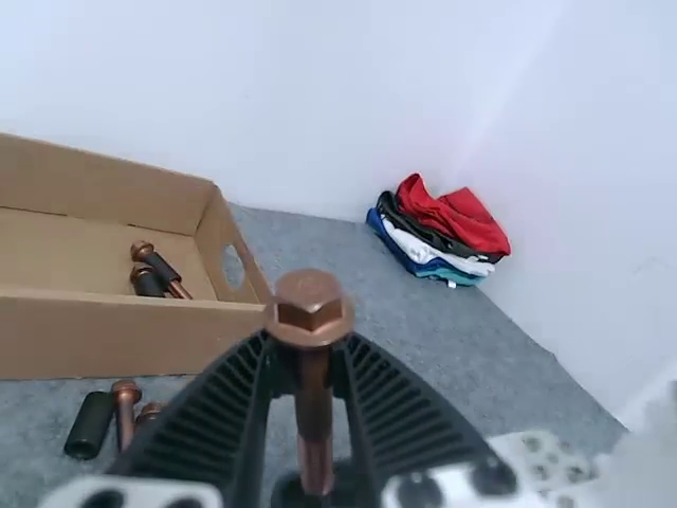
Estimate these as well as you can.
Find the depth of the spot at pixel (462, 167). Answer in centimeters.
80.5

the depth at the spot at pixel (565, 72)? Answer in centimeters.
67.7

Identify whichever of the spot at pixel (496, 347) and the spot at pixel (515, 198) lies farther from the camera.
spot at pixel (515, 198)

the depth at the spot at pixel (627, 219)? Answer in centimeters.
61.3

Am I right that the spot at pixel (233, 316) is closer to the camera than the spot at pixel (469, 201), or not?
Yes.

how far is it the spot at pixel (515, 198) to the spot at pixel (462, 167)
Answer in centimeters.
11.4

